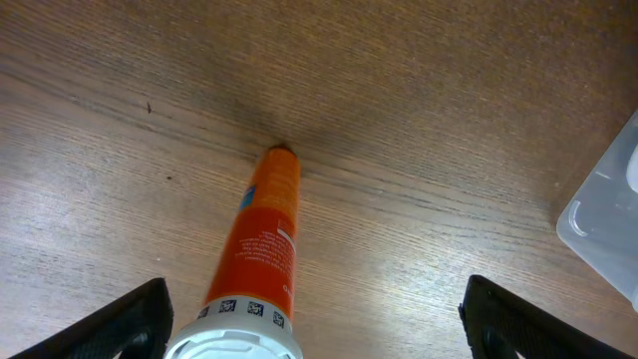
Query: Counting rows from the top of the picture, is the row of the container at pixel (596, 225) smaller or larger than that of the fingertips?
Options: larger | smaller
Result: smaller
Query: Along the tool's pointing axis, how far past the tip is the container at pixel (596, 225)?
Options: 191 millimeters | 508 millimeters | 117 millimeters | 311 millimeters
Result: 117 millimeters
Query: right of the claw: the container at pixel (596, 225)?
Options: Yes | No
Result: Yes
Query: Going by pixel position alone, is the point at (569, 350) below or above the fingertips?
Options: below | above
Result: below
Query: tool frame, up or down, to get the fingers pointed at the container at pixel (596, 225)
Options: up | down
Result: down
